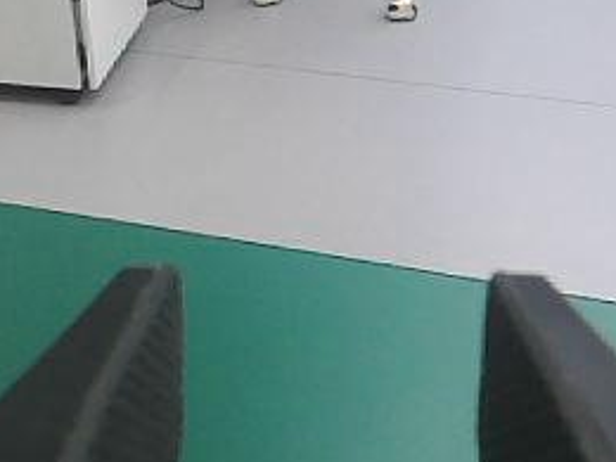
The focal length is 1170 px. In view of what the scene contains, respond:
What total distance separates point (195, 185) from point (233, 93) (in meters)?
0.366

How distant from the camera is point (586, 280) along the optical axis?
207.6 centimetres

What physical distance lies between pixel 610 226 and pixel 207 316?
152.9 cm

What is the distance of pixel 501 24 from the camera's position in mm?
2864

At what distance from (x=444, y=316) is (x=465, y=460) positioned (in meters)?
0.123

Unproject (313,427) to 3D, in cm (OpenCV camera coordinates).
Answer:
(0.4, 11.5, 72.3)

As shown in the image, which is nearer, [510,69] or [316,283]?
[316,283]

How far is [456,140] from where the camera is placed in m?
2.453

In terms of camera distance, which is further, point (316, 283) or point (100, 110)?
point (100, 110)

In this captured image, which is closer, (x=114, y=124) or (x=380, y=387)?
(x=380, y=387)

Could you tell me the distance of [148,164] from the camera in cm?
242.7

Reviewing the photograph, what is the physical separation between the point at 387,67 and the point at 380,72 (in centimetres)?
3.0

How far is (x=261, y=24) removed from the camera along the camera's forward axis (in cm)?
292.5

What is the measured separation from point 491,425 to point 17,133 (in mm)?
2515

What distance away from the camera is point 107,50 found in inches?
106.89

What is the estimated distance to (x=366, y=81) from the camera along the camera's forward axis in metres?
2.669

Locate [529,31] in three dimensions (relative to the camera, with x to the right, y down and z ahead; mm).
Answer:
(543, -483, 2823)

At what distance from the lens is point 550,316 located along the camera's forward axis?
10.9cm

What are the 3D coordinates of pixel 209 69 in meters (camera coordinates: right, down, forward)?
(-0.233, -0.377, 2.742)

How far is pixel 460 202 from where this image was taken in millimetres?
2276

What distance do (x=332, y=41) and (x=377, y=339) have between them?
2123 millimetres
